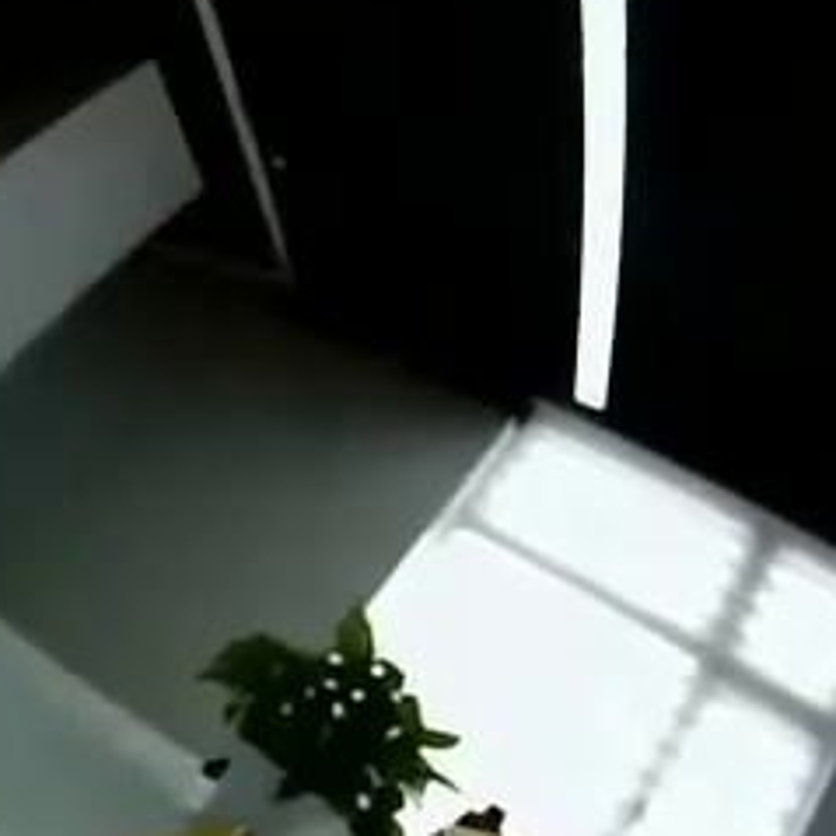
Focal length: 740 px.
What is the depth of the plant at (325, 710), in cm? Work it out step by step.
Actual span ~ 30.7 cm
Edge pixels: (271, 637), (401, 811)
Apparent span = sqrt((401 - 271)**2 + (811 - 637)**2) = 217 px
Depth = focal length * actual span / apparent span = 740 * 30.7 / 217 = 104.7 cm
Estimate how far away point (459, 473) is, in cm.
287.0
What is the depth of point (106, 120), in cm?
256.8
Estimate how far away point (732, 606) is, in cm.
239.0
